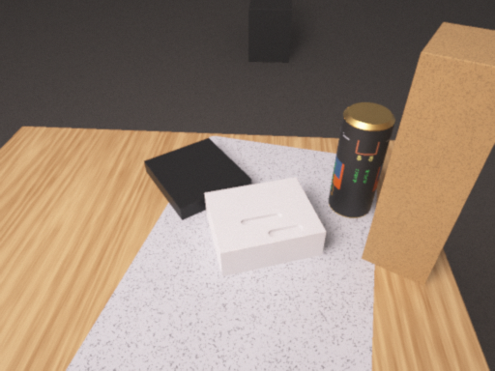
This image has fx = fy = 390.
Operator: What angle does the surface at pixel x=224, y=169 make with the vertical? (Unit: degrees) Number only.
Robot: 90
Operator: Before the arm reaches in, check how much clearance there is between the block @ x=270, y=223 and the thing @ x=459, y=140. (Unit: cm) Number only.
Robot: 4.3
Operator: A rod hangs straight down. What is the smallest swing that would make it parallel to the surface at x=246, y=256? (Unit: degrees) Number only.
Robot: 0
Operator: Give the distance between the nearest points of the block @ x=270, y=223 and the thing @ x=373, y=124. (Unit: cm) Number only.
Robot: 3.7
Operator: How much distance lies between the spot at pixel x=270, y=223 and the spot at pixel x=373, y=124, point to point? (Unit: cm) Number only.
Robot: 14.7
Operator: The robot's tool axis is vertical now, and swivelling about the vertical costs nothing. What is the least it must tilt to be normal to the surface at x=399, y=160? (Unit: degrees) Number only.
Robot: 90
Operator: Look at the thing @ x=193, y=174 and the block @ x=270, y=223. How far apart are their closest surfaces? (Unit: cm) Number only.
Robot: 1.0
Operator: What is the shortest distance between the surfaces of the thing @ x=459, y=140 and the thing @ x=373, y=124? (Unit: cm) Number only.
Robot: 1.6
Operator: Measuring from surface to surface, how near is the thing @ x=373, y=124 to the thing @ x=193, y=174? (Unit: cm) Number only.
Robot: 10.0
